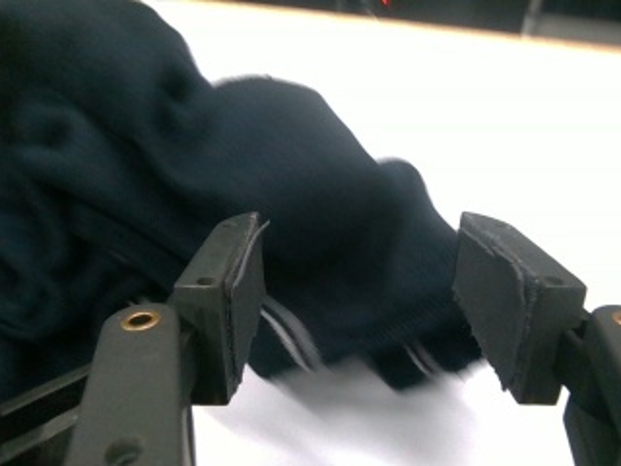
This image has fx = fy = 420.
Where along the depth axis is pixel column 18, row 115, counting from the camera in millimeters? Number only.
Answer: 153
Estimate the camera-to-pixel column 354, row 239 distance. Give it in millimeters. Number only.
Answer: 145
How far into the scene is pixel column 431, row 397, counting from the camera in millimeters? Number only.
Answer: 160
